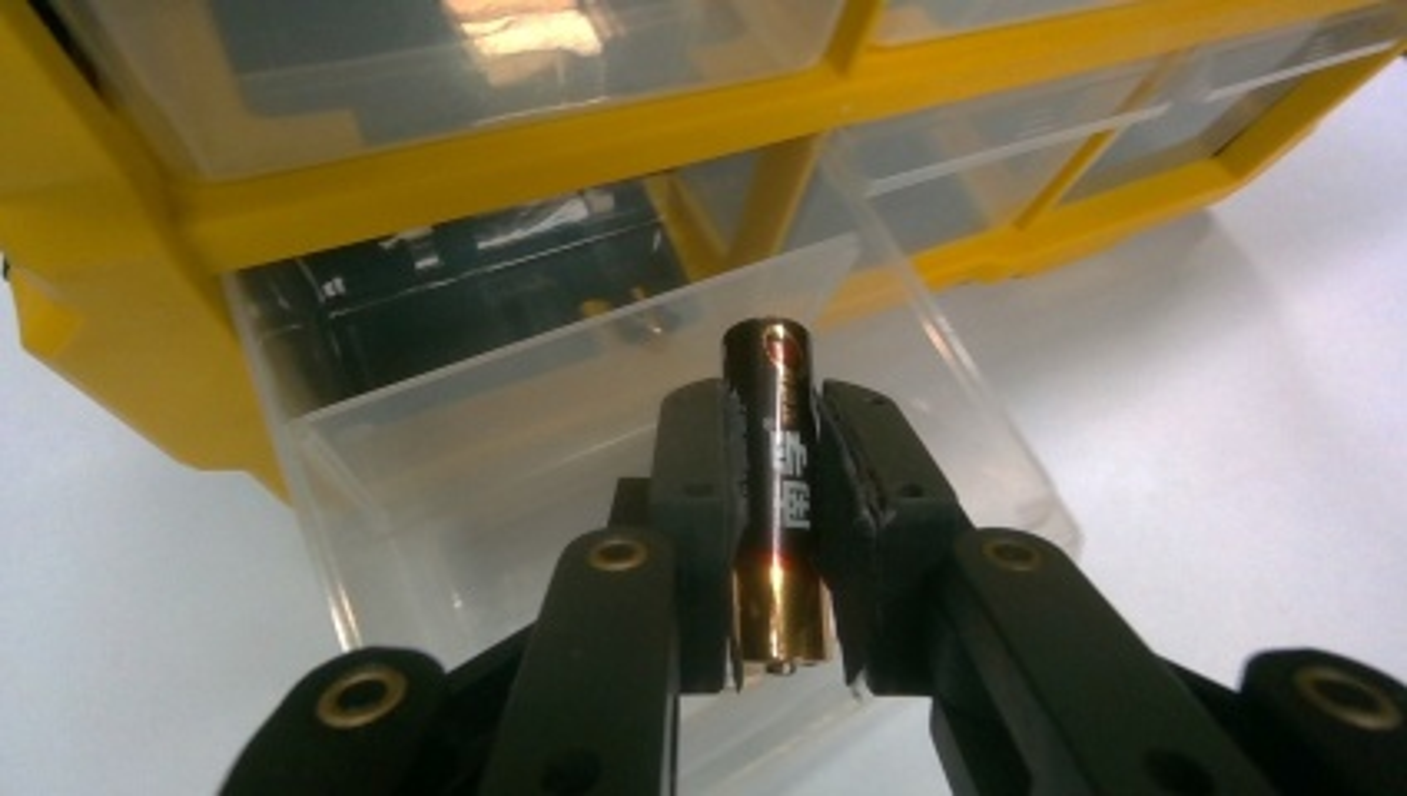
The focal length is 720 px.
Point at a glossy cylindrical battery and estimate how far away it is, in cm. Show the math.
Pixel: (778, 592)
Endpoints: (769, 319), (783, 670)
Size in the image = sqrt((783 - 769)^2 + (670 - 319)^2) = 351 px
True size ≈ 4.5 cm
Distance from the camera = focal length * true size / size in the image = 720 * 4.5 / 351 = 9.2 cm
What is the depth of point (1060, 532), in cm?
13.1
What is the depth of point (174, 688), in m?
0.181
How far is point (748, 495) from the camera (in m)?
0.091
